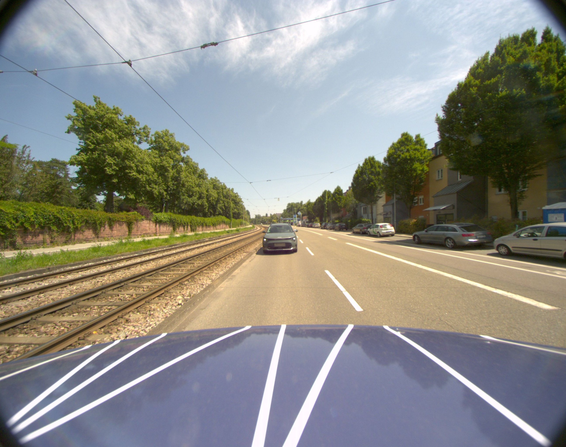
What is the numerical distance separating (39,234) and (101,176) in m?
11.1

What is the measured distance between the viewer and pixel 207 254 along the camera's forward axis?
1106 cm

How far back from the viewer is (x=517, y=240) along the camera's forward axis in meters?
8.69

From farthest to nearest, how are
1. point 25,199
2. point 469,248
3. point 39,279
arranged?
point 25,199
point 469,248
point 39,279

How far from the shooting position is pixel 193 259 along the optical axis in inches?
370

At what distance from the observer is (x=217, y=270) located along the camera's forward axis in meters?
7.39

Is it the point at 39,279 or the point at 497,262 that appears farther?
the point at 497,262

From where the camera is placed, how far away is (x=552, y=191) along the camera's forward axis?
12.7 m

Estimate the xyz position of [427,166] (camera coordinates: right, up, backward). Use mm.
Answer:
(18314, 7536, -25464)

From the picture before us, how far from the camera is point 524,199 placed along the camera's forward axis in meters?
13.5

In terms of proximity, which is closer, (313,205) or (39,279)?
(39,279)

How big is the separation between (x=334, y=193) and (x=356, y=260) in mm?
47142

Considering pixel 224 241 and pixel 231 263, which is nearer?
pixel 231 263

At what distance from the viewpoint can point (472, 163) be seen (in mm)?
13349

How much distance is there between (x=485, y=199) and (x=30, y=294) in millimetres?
28310

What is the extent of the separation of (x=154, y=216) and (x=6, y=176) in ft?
38.2

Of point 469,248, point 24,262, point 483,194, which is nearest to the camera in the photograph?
point 24,262

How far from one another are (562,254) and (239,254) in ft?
43.5

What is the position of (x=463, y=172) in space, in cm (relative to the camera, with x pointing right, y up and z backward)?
(1389, 410, -1535)

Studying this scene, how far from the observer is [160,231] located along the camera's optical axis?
24954mm

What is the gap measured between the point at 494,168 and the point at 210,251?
19.0 metres

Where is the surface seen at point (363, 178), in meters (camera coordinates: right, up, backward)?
(13.42, 8.05, -33.78)

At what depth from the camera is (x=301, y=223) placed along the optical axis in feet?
248
